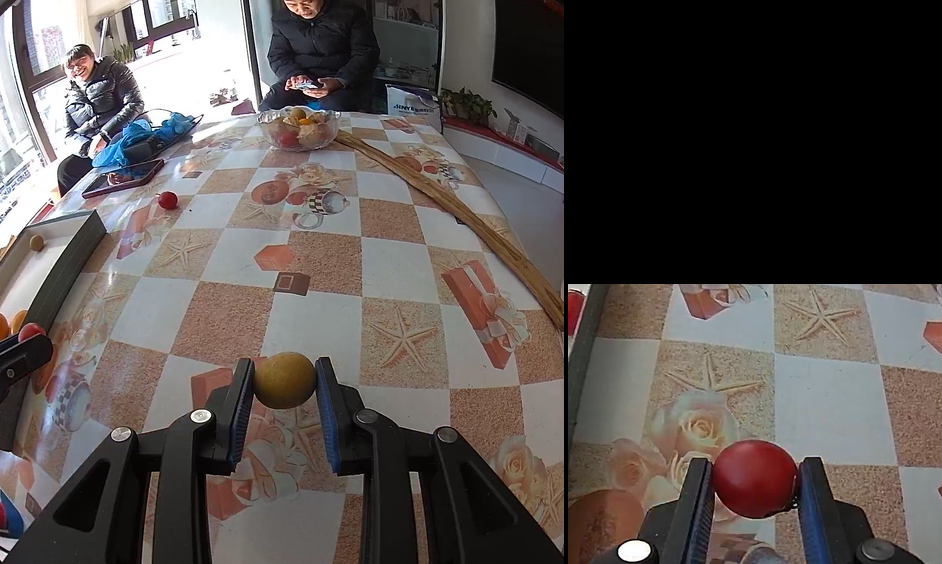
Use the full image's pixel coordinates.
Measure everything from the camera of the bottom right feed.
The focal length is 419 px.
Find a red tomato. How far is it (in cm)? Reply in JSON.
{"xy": [754, 479], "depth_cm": 10.6}
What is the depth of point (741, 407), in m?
0.209
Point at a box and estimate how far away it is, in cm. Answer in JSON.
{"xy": [590, 317], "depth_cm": 20.4}
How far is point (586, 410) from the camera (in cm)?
19.4
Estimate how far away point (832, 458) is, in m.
0.198
